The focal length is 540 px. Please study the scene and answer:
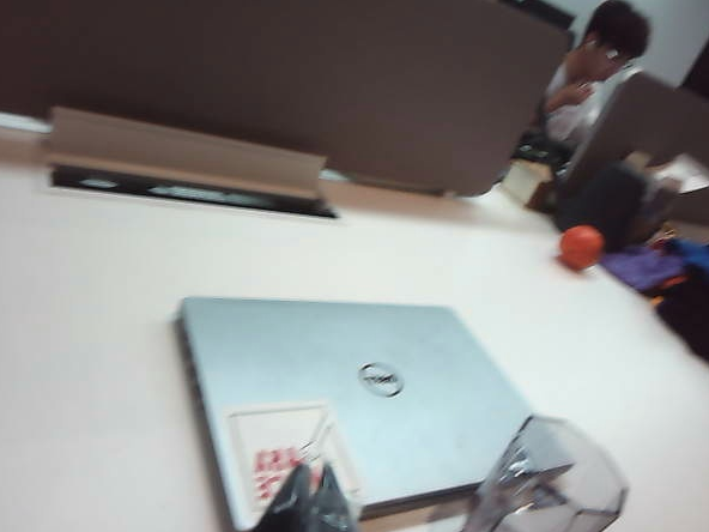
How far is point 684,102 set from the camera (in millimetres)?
1170

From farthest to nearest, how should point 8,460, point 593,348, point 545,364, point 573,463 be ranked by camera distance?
point 593,348 → point 545,364 → point 573,463 → point 8,460

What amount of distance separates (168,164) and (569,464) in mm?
609

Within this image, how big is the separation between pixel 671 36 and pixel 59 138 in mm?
4210

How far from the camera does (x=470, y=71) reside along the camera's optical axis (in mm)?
895

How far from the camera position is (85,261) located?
0.52m

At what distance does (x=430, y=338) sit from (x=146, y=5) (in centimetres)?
50.6

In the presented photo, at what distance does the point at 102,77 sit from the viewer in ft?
2.23

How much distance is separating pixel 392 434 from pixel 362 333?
12.7 centimetres

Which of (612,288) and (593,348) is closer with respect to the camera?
(593,348)

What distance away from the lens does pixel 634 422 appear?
637 mm

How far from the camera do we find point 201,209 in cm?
68.8

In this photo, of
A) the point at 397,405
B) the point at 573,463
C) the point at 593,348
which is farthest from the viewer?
the point at 593,348

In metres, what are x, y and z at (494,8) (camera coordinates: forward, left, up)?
(0.837, -0.215, 0.395)

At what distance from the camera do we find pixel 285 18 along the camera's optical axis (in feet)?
2.35

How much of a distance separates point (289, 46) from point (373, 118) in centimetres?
18.9

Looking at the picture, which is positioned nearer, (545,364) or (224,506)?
(224,506)

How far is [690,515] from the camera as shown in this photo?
20.82 inches

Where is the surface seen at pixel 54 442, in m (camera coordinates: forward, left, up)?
(0.357, 0.193, -0.114)

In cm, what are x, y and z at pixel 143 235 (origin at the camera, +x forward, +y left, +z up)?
(59.2, 22.7, 3.3)

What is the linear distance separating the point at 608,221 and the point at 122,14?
3.130ft

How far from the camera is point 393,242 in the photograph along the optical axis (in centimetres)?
81.5
